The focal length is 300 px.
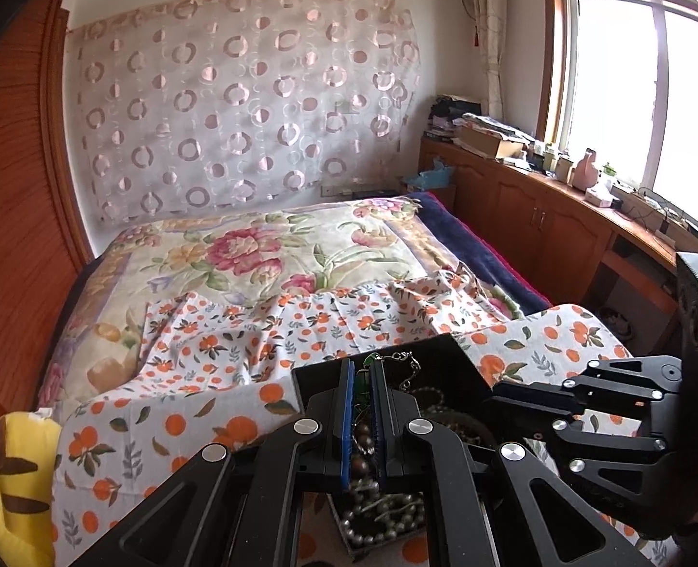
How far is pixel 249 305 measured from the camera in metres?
0.74

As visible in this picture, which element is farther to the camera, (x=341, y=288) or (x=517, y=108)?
(x=517, y=108)

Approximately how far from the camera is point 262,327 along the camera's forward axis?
627mm

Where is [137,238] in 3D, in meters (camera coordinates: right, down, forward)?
(-0.856, -0.188, 0.969)

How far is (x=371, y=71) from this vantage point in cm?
159.0

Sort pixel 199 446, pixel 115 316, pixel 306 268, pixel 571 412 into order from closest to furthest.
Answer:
1. pixel 571 412
2. pixel 199 446
3. pixel 115 316
4. pixel 306 268

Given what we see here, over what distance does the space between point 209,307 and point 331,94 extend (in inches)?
62.40

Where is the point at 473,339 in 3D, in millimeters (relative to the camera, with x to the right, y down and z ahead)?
(133, 59, 294)

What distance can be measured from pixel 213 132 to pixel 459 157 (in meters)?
1.55

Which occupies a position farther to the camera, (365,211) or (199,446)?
(365,211)

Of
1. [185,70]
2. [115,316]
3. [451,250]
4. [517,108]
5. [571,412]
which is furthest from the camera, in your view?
[517,108]

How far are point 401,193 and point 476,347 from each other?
185.5 centimetres

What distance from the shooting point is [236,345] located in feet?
2.00

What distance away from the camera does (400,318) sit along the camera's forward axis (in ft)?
2.28

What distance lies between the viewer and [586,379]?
0.421 feet

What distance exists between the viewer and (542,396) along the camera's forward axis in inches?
5.27

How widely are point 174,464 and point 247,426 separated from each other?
0.245 ft

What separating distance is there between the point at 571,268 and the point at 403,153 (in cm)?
142.2

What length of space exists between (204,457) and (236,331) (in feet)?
1.96

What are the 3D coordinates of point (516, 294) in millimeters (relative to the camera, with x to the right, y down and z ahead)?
(513, 31, 811)

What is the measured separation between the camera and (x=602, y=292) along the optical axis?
43.18 inches

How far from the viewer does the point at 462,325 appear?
627mm

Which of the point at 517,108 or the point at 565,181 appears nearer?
the point at 565,181
